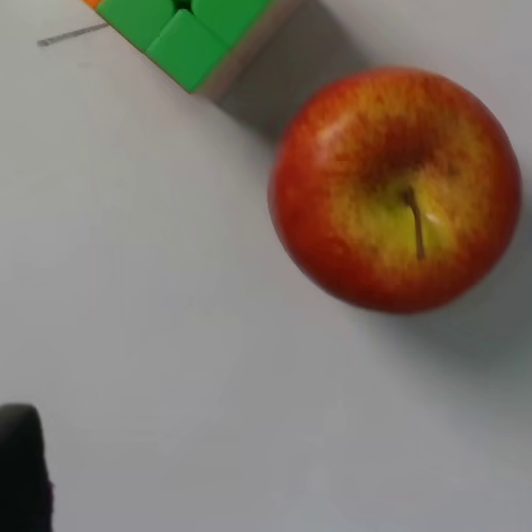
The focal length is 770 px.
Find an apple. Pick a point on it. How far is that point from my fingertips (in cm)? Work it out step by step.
Where the fingertips would meet: at (352, 427), depth ≈ 12.0 cm
Apple: at (397, 180), depth ≈ 22.1 cm
Ahead = object depth - fingertip depth = 22.1 - 12.0 = 10.1 cm
Right of the fingertips ≈ 1.7 cm
Down from the fingertips ≈ -4.4 cm
Straight-line distance = √(ahead² + right² + down²) = √(10.1² + 1.7² + (-4.4)²) = 11.1 cm
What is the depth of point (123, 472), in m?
0.298
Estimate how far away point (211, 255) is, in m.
0.287
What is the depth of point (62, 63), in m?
0.278
